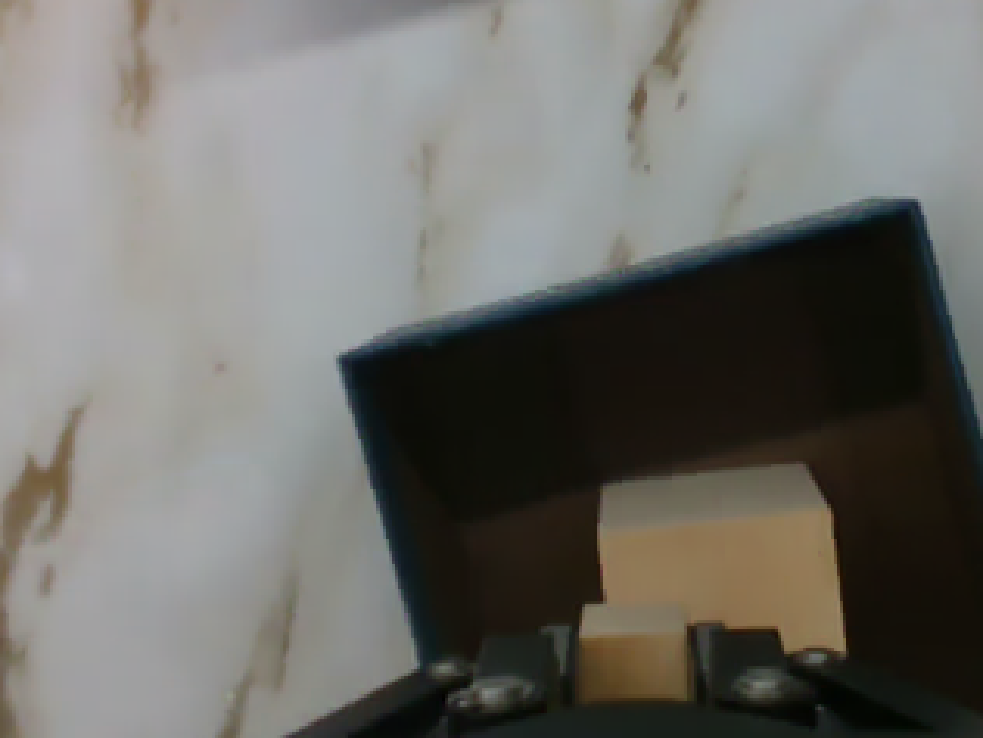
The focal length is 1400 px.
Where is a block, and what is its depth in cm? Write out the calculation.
Location: (720, 537)
Endpoints: (605, 577), (834, 554)
Span in pixels = sqrt((834 - 605)**2 + (577 - 554)**2) = 230 px
Actual span ~ 5.7 cm
Distance from the camera = focal length * actual span / span in pixels = 1400 * 5.7 / 230 = 34.7 cm
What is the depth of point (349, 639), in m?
0.413
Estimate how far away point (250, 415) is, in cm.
40.9
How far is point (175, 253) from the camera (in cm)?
40.7
